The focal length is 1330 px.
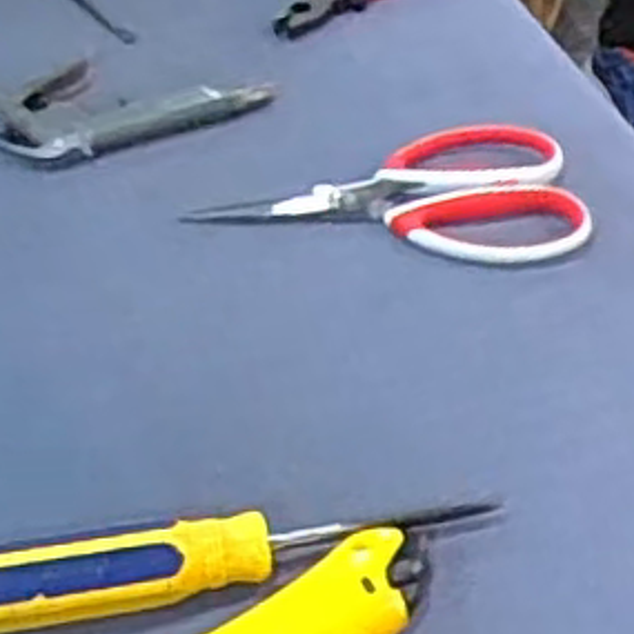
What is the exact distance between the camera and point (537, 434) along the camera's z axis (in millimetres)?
542

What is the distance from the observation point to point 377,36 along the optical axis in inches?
29.92

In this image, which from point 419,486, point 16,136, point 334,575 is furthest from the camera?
point 16,136

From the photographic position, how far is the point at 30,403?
55.7cm

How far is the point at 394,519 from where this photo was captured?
0.499 meters

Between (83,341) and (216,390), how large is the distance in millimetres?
66

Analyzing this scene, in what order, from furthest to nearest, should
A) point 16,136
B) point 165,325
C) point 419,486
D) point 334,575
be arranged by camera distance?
1. point 16,136
2. point 165,325
3. point 419,486
4. point 334,575

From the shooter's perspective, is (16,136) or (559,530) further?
(16,136)

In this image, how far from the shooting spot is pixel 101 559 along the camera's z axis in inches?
18.15

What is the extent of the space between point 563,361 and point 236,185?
0.609 feet

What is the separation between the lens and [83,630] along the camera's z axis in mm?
469

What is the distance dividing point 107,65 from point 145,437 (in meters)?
0.261

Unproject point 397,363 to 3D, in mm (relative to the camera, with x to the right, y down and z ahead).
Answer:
(35, 20, 571)

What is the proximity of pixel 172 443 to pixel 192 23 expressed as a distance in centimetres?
30.2

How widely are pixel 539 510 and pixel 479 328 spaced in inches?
4.14

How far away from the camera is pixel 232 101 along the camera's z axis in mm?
699

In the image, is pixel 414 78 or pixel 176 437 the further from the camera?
pixel 414 78

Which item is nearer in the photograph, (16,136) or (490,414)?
(490,414)

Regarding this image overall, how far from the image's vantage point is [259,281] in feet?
1.987

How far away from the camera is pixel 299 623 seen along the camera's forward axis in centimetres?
45.7

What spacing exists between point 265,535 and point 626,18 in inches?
66.70

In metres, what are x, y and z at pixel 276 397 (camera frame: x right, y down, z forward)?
(-0.016, 0.033, 0.556)

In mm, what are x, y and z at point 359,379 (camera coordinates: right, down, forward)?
(18, 26, 563)
